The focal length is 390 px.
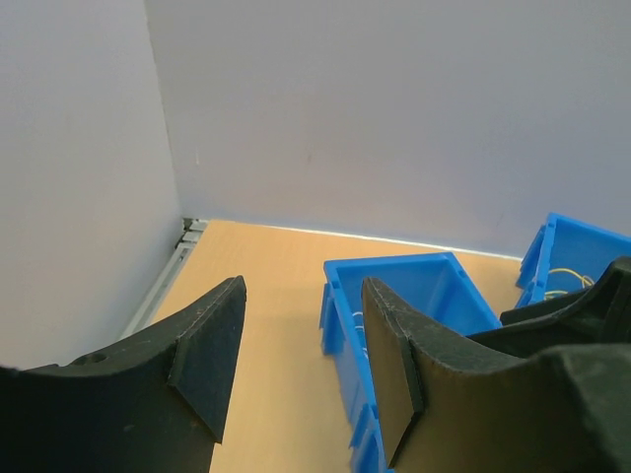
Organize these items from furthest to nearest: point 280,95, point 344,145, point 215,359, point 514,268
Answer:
point 514,268
point 344,145
point 280,95
point 215,359

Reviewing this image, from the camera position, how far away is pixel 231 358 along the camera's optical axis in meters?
0.118

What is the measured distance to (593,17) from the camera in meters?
0.417

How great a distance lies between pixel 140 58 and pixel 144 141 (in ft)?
0.324

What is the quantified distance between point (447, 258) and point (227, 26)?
1.246 feet

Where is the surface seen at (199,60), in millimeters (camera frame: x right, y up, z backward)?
(-152, 233, -492)

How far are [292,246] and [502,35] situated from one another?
38.8cm

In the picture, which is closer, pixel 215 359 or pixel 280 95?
pixel 215 359

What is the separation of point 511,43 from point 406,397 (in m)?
0.497

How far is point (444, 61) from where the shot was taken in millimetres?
463

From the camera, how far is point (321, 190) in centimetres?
59.5

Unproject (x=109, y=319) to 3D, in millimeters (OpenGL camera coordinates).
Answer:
(-255, -95, -468)

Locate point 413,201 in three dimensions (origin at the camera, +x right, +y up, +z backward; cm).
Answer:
(14.6, 6.2, -59.1)

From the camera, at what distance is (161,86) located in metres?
0.517

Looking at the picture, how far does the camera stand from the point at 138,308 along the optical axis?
0.516 m

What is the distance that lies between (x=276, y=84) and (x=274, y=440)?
1.377 ft

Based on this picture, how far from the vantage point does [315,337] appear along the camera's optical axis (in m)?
0.472

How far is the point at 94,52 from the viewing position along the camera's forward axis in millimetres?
382

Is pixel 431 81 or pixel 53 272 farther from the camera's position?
pixel 431 81

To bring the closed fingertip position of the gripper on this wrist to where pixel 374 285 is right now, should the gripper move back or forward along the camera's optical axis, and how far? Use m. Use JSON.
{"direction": "back", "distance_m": 0.019}

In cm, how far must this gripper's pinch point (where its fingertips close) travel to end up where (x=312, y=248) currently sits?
45.5

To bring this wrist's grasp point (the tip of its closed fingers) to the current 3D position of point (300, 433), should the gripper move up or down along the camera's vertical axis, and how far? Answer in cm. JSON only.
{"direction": "down", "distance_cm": 17.3}

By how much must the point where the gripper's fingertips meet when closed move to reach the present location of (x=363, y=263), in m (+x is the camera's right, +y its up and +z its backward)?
(0.054, -0.007, -0.263)

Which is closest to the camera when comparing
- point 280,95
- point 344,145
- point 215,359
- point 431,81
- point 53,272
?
point 215,359

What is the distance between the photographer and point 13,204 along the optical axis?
1.018 feet

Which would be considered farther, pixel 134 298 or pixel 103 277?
pixel 134 298

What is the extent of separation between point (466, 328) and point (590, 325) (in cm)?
21.4
